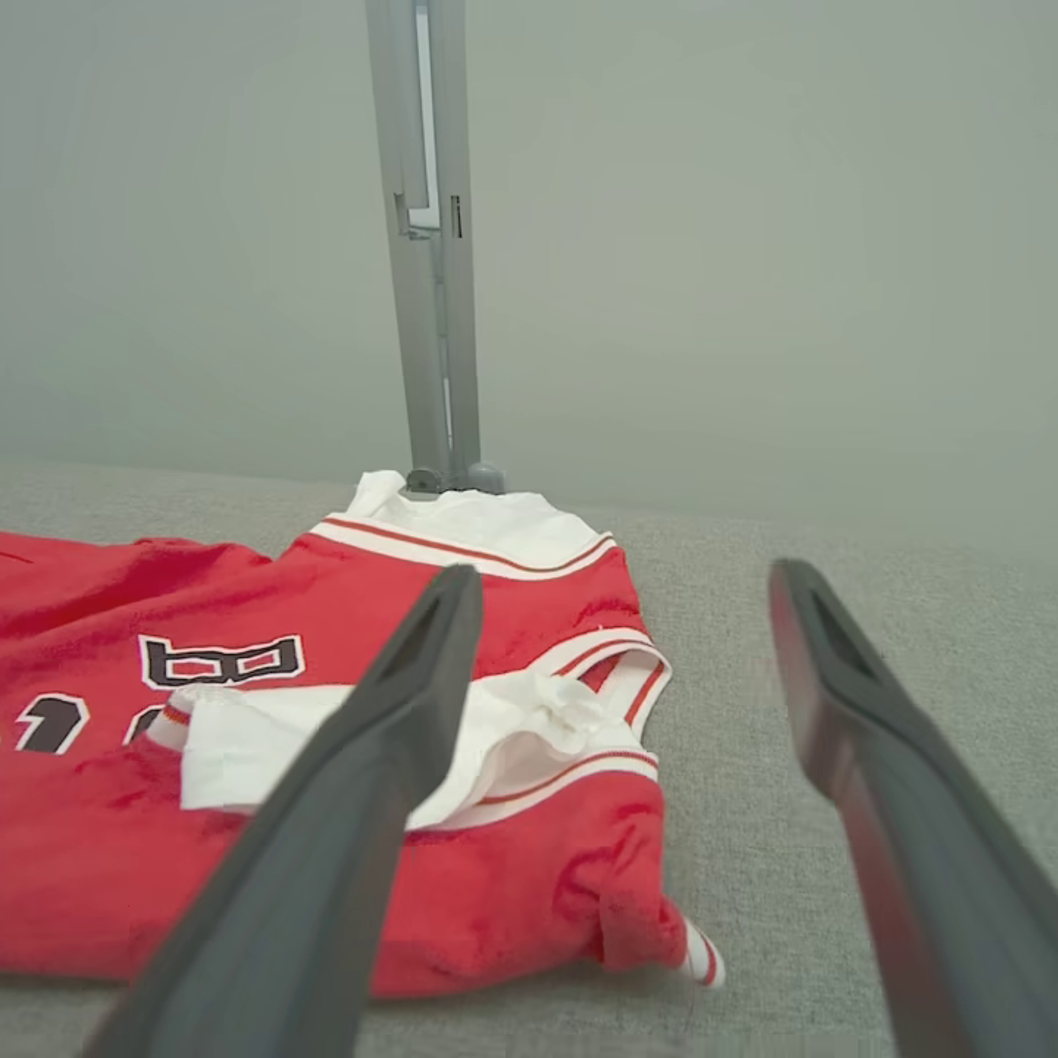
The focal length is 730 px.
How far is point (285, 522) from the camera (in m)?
0.404
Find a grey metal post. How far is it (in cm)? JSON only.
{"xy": [425, 234], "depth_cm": 66.3}
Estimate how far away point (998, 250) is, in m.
0.617
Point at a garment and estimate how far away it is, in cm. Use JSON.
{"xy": [27, 704], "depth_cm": 26.0}
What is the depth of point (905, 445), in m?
0.711
